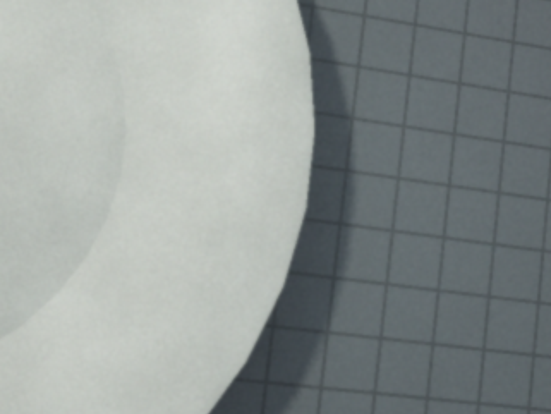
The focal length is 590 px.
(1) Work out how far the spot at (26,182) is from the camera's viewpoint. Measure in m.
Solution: 0.172 metres
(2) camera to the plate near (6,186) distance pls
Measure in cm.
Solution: 17.2 centimetres
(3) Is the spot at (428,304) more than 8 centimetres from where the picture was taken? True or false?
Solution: True
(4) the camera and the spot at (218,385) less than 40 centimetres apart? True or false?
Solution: True
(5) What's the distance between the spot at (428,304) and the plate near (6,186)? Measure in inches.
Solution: 5.1 inches
